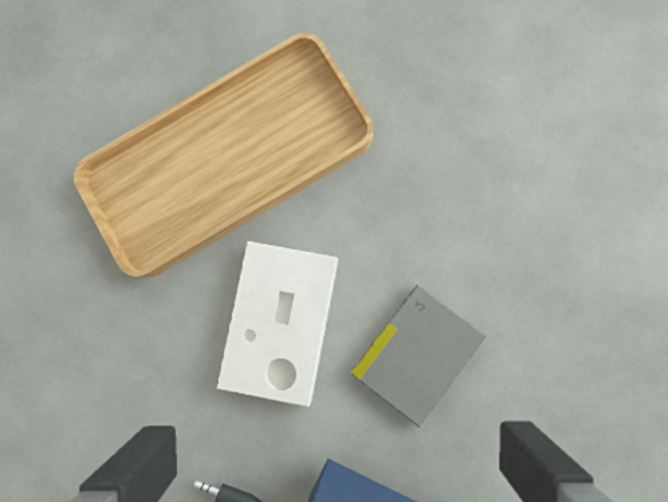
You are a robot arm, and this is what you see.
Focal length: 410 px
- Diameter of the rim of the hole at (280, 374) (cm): 1.7
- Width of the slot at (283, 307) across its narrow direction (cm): 0.9
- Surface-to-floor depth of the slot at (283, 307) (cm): 0.4
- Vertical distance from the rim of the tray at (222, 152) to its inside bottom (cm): 0.8
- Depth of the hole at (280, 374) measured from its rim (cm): 0.6
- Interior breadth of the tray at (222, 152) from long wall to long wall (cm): 7.0
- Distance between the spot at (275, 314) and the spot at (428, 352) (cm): 8.3
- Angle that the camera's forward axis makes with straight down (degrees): 10
